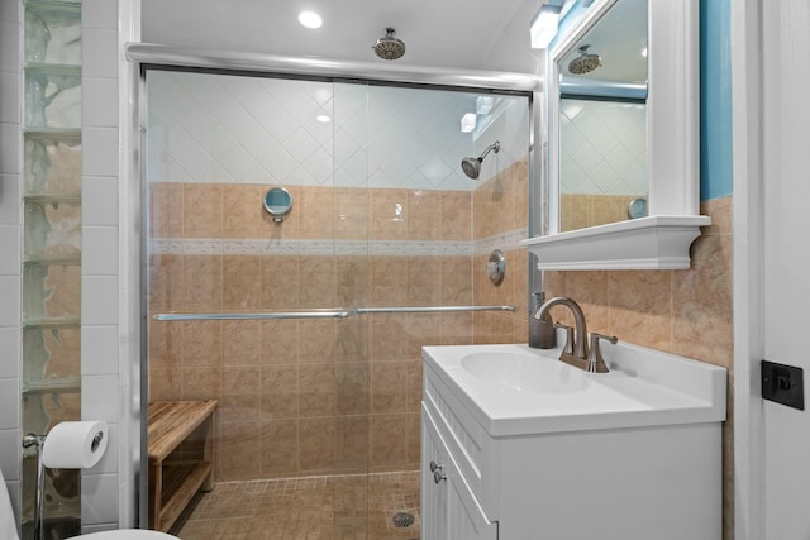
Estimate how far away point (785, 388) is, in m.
0.63
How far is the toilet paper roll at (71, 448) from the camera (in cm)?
118.8
